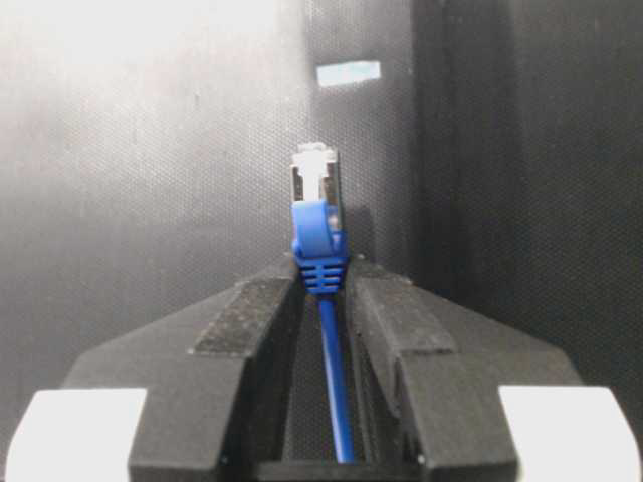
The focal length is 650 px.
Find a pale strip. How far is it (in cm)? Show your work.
Position in the image: (348, 72)
Edges: (318, 77), (379, 69)
Size in pixels = sqrt((379 - 318)^2 + (77 - 69)^2) = 62 px
True size: about 1.7 cm
Distance = focal length * true size / size in pixels = 650 * 1.7 / 62 = 17.8 cm
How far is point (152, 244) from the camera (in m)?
0.182
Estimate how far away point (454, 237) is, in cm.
17.2
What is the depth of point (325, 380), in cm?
17.3
